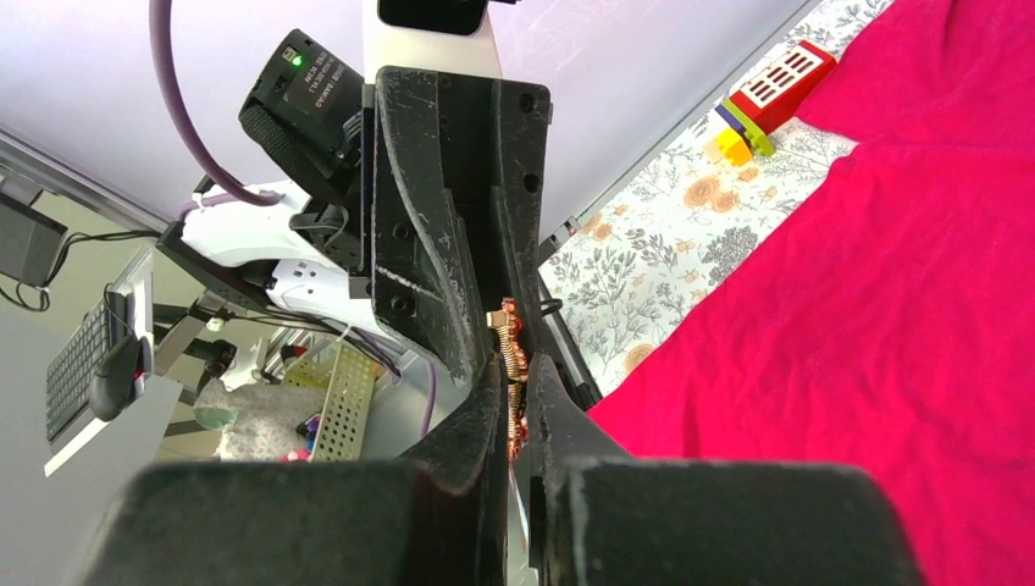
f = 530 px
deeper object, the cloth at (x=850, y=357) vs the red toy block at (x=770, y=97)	red toy block
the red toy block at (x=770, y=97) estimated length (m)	0.097
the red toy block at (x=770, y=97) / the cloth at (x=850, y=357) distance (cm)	31.5
